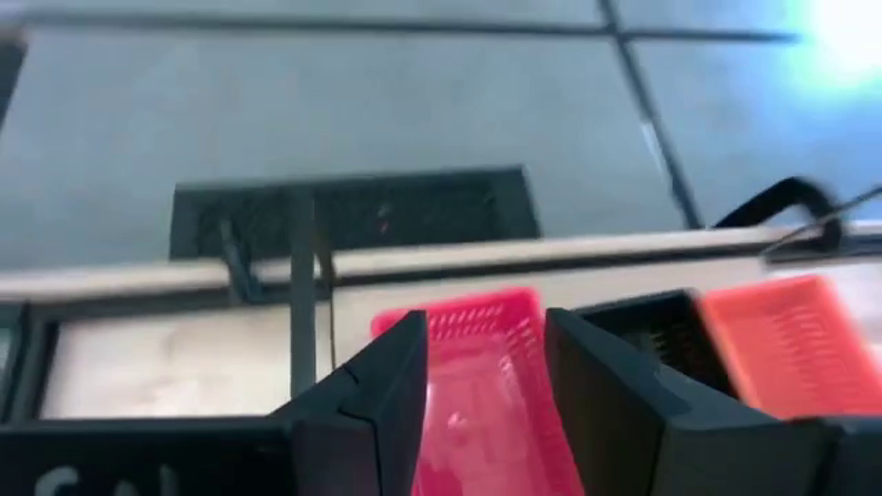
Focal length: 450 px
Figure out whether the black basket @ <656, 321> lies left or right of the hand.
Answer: Right
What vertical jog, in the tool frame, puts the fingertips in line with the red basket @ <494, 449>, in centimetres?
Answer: 18.4 centimetres down
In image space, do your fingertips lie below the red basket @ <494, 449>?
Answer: No
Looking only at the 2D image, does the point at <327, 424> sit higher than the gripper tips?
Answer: No
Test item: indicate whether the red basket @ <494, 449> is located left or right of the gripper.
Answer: Right
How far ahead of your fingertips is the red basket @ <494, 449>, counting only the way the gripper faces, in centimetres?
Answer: 15.3 centimetres
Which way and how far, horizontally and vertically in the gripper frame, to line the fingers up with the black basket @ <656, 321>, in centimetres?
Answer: 15.2 centimetres right; 11.1 centimetres down
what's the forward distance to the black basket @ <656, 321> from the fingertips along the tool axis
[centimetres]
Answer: 20.7 centimetres
